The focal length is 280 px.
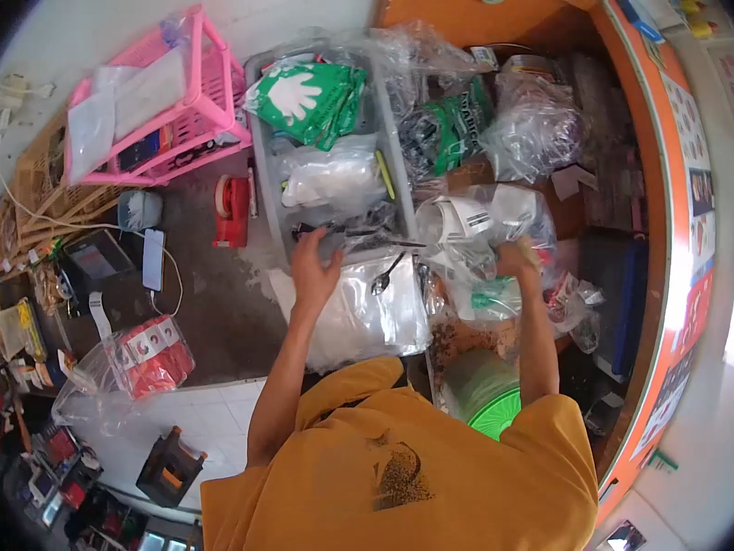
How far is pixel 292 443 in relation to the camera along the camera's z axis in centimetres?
33.6

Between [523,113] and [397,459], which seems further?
[523,113]

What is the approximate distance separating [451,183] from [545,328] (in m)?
0.396

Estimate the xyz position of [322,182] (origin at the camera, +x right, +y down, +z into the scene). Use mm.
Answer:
(-91, -187, 548)

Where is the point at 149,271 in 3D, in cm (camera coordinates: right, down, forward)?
(-57.8, -1.0, 58.6)

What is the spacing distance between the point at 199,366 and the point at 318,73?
2.576ft

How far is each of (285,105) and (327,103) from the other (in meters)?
0.084

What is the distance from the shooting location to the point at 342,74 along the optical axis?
0.470m

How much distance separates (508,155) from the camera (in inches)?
19.10

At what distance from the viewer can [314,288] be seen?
448mm

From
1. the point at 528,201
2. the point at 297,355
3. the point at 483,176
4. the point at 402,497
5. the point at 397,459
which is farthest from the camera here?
the point at 483,176

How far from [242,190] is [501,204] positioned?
58.1 cm

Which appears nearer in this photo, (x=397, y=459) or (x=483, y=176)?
(x=397, y=459)

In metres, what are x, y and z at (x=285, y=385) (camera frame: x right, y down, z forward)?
(-0.124, 0.166, 0.393)

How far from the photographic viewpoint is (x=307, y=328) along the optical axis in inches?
17.27

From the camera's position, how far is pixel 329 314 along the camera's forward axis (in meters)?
0.649

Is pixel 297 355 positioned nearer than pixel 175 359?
Yes

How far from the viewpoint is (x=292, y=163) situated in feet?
1.836

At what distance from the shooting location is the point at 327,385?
54.6cm

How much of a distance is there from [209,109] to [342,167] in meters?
0.341

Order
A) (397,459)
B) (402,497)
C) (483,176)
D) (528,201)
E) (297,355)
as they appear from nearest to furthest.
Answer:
(402,497) < (397,459) < (297,355) < (528,201) < (483,176)

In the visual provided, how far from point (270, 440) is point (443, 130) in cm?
62.4

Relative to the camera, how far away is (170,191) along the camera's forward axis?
0.572 m
